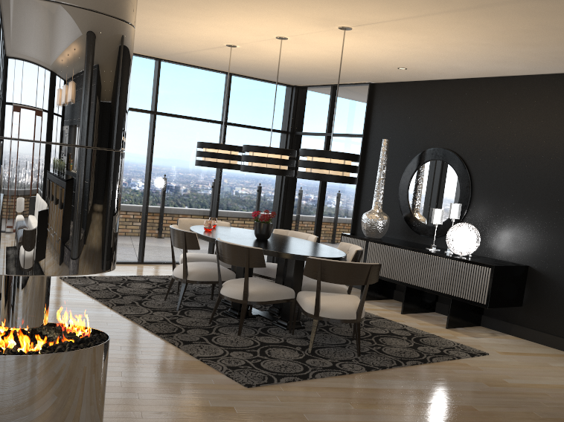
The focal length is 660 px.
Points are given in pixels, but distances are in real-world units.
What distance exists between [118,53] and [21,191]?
0.78m

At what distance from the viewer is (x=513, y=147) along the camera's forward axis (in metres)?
7.14

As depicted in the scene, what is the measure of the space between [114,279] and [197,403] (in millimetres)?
3783

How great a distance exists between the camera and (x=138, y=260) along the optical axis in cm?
884

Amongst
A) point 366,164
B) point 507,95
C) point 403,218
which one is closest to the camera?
point 507,95

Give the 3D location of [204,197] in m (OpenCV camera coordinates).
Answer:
(-1.10, -0.18, 9.35)

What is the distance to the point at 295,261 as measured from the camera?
6.05m

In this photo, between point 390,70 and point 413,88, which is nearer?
point 390,70

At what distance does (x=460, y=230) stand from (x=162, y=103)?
4247mm

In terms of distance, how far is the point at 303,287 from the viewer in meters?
6.24

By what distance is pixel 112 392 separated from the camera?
398 cm

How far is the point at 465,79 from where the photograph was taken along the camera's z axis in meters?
7.69

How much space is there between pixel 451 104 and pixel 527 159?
48.4 inches

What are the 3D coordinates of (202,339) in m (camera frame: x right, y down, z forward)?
(-0.65, 1.07, 5.36)

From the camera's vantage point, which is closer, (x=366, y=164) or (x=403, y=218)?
(x=403, y=218)

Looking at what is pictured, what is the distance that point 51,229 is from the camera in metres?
2.89

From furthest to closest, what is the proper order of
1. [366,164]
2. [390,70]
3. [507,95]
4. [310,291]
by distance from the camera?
1. [366,164]
2. [390,70]
3. [507,95]
4. [310,291]

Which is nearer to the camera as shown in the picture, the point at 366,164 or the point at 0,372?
the point at 0,372

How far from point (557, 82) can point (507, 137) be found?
2.41 feet

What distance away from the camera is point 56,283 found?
6.98m

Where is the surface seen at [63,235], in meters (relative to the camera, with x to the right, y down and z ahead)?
(-0.99, 0.11, 2.93)

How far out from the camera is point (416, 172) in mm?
8151

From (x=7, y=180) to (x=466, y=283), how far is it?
5111mm
